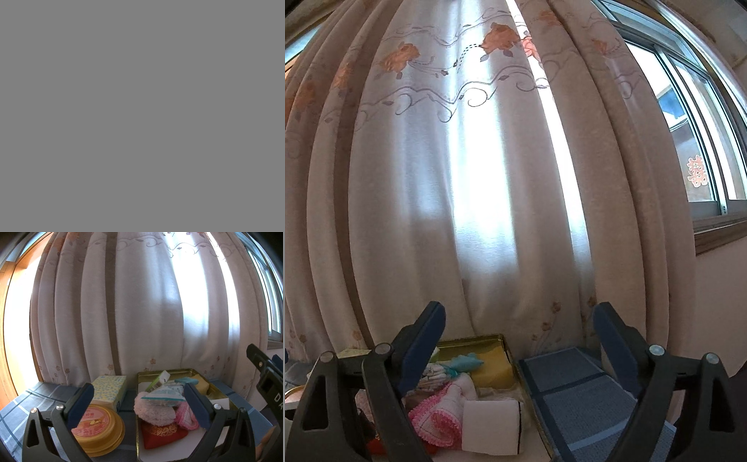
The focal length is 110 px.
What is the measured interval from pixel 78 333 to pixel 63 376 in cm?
18.2

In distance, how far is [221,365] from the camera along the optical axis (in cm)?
31.4

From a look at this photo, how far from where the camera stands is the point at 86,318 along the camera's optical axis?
269mm

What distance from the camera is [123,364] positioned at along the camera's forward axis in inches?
12.68

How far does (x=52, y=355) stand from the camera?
300 mm

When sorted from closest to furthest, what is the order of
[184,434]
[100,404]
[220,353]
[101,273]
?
[184,434], [100,404], [101,273], [220,353]

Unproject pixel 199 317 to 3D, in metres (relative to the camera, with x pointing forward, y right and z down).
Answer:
(0.279, 0.187, -0.109)

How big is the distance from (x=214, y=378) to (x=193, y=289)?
1.054 ft

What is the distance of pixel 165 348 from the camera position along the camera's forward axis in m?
0.312

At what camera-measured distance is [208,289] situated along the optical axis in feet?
0.795

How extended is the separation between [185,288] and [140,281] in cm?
13.6

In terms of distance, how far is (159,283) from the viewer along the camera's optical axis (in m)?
0.247

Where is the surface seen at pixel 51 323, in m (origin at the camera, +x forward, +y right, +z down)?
(0.276, -0.300, -0.103)

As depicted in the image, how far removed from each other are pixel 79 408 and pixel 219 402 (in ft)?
0.723

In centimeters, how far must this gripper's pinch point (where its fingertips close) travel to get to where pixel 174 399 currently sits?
6.4

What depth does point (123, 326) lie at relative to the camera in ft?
0.944

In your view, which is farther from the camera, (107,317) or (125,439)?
(107,317)

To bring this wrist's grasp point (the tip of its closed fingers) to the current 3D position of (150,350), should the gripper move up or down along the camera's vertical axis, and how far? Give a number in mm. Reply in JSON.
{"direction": "up", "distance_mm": 43}

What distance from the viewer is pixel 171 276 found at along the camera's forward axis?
242 millimetres

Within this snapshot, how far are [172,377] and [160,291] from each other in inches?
10.70

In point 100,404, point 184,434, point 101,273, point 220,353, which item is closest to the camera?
point 184,434

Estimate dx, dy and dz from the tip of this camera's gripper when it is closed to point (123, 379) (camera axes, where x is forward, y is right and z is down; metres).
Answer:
(0.164, -0.040, 0.039)

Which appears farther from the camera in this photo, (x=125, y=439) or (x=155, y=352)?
(x=155, y=352)

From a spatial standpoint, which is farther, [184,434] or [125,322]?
[125,322]

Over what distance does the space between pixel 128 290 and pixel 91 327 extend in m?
0.145

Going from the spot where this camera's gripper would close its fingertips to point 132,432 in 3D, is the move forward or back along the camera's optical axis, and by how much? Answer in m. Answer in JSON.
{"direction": "forward", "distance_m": 0.039}

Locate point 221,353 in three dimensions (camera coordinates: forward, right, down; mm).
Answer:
(299, 293, 3)
